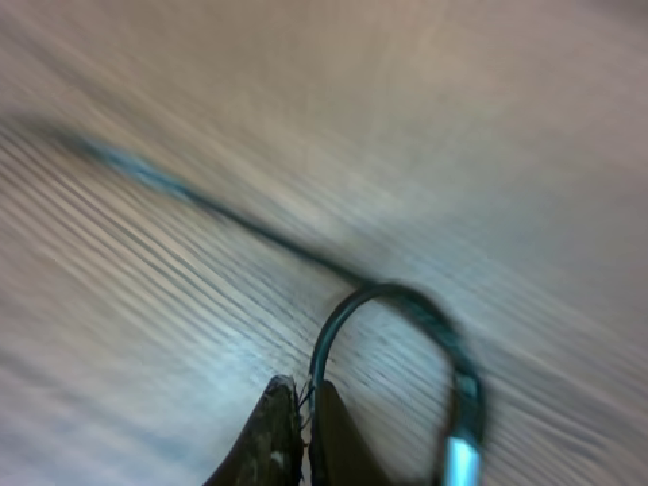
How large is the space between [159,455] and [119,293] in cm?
6.3

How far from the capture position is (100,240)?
17.3 centimetres

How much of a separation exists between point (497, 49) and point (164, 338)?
0.602 feet

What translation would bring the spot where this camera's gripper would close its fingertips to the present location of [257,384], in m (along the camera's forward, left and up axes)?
(0.069, 0.022, -0.019)

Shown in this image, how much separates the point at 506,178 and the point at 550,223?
0.080 feet

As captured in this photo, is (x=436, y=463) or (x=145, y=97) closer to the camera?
(x=436, y=463)

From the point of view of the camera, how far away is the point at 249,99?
0.185 meters

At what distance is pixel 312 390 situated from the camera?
0.163m

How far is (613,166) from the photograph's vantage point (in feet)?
0.592

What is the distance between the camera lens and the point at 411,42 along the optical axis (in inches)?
7.50

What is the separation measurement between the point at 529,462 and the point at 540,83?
151 mm

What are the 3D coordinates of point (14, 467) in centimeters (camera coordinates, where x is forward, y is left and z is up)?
(15.7, 11.5, -8.3)

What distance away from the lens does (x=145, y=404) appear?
0.531ft

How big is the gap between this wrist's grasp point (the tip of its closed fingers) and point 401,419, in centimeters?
8.0

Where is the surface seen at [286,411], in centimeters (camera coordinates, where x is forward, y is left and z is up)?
(7.6, 0.7, -2.9)

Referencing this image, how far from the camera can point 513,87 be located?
7.36 inches

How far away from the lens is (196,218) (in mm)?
176

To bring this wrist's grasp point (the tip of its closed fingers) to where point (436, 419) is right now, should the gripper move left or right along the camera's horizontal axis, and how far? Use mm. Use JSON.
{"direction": "right", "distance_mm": 45}

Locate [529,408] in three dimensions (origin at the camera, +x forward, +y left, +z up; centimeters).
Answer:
(16.3, -7.6, -6.1)

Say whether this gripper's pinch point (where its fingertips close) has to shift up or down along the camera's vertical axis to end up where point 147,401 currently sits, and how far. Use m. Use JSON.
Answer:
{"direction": "down", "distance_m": 0.025}

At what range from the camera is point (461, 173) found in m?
0.180

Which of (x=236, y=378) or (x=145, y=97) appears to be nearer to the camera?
(x=236, y=378)

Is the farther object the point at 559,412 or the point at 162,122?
the point at 162,122

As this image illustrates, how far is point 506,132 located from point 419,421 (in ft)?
0.395

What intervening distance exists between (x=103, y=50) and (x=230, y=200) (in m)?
0.091
